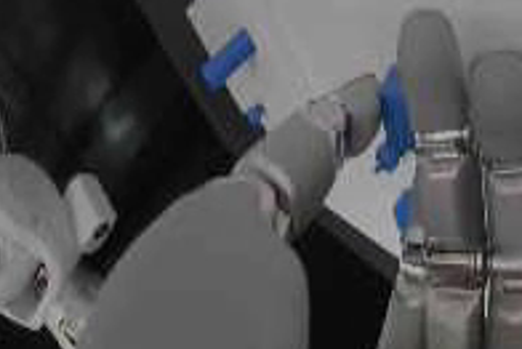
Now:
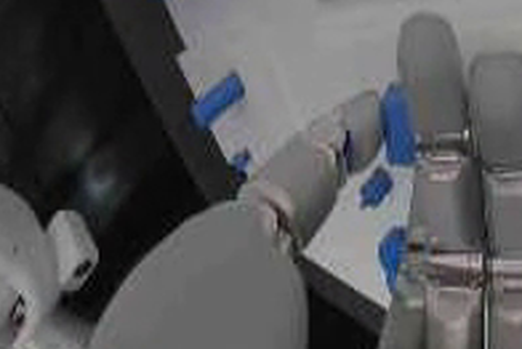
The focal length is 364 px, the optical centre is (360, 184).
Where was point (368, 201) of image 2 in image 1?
[382, 165]
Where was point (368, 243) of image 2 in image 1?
[384, 202]
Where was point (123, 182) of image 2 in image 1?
[142, 123]
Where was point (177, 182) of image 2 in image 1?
[193, 128]
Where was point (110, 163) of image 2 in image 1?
[128, 106]
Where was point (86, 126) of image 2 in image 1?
[102, 71]
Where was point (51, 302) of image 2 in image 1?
[73, 264]
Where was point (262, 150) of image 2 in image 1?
[274, 109]
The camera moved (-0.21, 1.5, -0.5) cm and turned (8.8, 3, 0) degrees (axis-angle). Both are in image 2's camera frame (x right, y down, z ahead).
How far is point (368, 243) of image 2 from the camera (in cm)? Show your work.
Same point in image 1: (384, 202)
Lens distortion: too large to triangulate
Depth by eye ≈ 27.2 cm
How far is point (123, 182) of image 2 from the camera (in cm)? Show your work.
Same point in image 1: (142, 123)
Lens distortion: too large to triangulate
Depth by eye ≈ 61.9 cm
